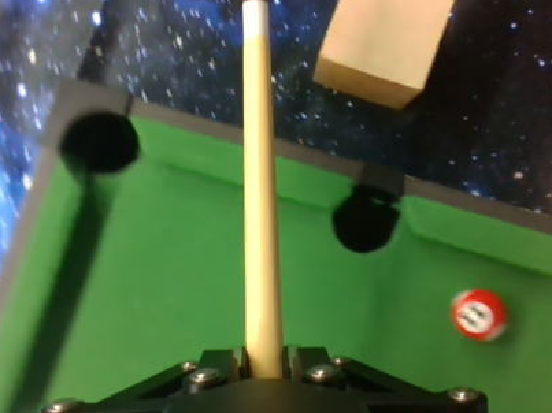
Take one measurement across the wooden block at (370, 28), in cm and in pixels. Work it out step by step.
Real span ≈ 5.7 cm
Opposite edges: (333, 15), (436, 53)
Span in pixels = √((436 − 333)² + (53 − 15)²) = 110 px
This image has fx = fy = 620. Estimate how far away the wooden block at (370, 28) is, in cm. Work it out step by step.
Distance = focal length × real span / span in pixels = 620 × 5.7 / 110 = 32.1 cm
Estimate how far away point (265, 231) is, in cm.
17.6
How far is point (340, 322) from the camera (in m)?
0.322
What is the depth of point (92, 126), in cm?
31.9
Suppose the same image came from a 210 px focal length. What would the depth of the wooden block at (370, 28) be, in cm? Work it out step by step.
Distance = focal length × real span / span in pixels = 210 × 5.7 / 110 = 10.9 cm
